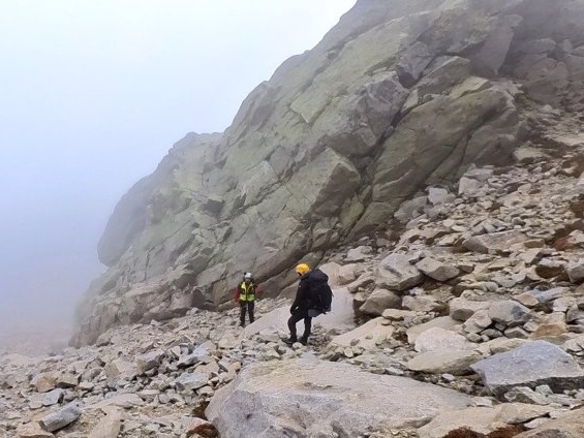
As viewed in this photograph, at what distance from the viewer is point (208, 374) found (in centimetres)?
1188

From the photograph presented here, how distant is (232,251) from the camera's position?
87.6ft

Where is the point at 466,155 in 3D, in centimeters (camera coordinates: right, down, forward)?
(1000, -365, 2561)

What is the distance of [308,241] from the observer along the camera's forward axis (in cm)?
2459

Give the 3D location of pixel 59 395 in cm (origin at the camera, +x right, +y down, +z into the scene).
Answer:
(-684, 518, 1246)

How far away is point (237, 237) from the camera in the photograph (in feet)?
89.6

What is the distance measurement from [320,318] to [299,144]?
14.9 m

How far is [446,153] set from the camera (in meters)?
25.7

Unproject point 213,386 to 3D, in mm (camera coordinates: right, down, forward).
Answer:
(-2055, 4382, 11272)

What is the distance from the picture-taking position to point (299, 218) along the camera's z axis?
996 inches

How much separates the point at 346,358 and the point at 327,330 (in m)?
4.49

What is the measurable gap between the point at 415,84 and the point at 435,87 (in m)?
1.33

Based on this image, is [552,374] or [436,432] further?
[552,374]

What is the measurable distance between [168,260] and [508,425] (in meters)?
27.2

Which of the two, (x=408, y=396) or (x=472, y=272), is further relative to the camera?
(x=472, y=272)

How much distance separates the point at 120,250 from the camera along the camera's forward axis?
4919cm

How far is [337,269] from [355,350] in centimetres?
1020

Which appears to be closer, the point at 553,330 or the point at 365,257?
the point at 553,330

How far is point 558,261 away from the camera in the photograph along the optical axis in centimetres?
1348

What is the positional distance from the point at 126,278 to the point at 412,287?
82.8ft

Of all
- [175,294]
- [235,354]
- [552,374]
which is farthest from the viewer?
[175,294]

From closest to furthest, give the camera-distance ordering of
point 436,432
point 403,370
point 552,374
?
point 436,432, point 552,374, point 403,370

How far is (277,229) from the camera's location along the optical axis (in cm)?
2565
